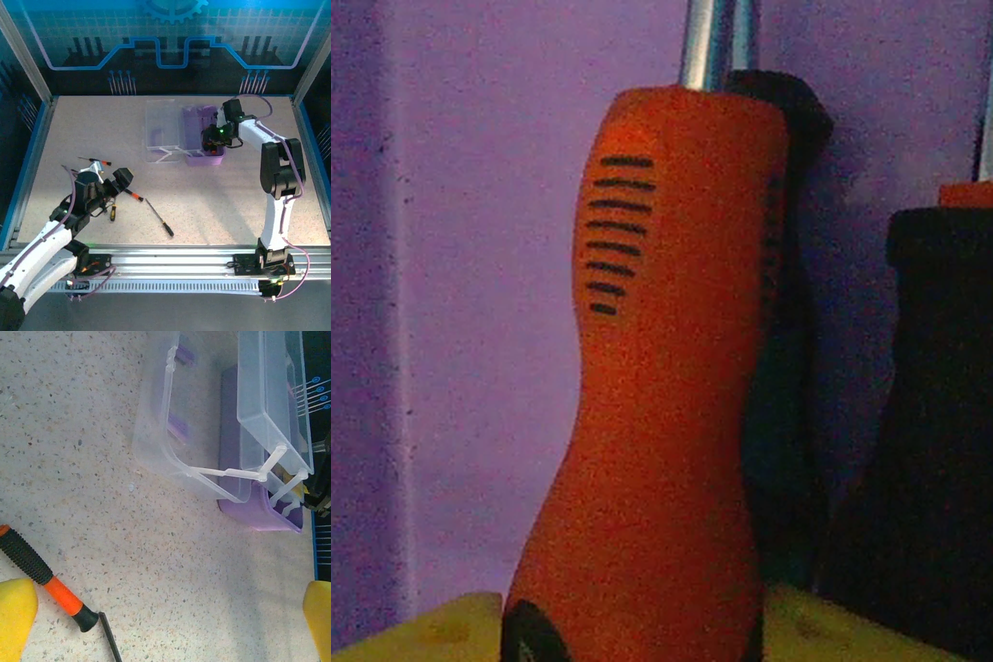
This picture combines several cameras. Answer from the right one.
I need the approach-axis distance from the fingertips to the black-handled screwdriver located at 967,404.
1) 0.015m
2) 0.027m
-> 1
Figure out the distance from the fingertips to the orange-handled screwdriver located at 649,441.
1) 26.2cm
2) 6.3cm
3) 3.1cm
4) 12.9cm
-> 3
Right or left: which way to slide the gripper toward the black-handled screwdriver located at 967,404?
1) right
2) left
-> 1
